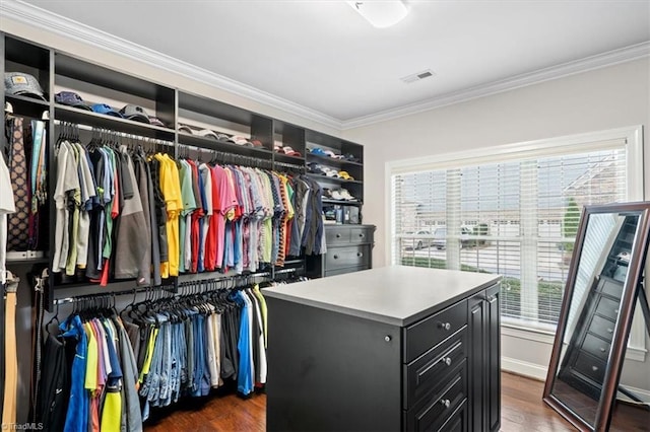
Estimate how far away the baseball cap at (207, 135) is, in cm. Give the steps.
Edge pixels: (197, 132), (218, 137)
Real size ≈ 17.8 cm
Size in the image = √((218 - 197)² + (137 - 132)²) = 22 px
Focal length ≈ 330 px
Distance = focal length × real size / size in the image = 330 × 17.8 / 22 = 267.0 cm
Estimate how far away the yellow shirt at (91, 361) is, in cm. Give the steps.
Edge pixels: (91, 322), (92, 391)
Real size ≈ 38.4 cm
Size in the image = √((92 - 91)² + (391 - 322)²) = 69 px
Distance = focal length × real size / size in the image = 330 × 38.4 / 69 = 183.7 cm
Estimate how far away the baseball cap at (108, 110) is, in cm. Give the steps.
Edge pixels: (90, 108), (121, 114)
Real size ≈ 20.3 cm
Size in the image = √((121 - 90)² + (114 - 108)²) = 32 px
Distance = focal length × real size / size in the image = 330 × 20.3 / 32 = 209.3 cm
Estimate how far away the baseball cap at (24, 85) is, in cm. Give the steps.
Edge pixels: (4, 81), (42, 88)
Real size ≈ 20.9 cm
Size in the image = √((42 - 4)² + (88 - 81)²) = 39 px
Distance = focal length × real size / size in the image = 330 × 20.9 / 39 = 176.8 cm
